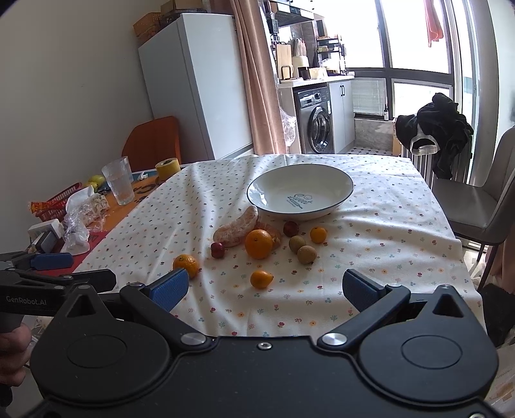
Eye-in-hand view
[request] Which direction in the image, down or up, should the small kumquat be moved toward the empty white bowl at (300, 193)?
[reply] Up.
[request] In the photo, is the red fruit at (217, 250) right or left of the empty white bowl at (300, 193)?
[reply] Left.
[request] Would the small kumquat be narrow enough for fingers opened to 10 mm?
[reply] No.
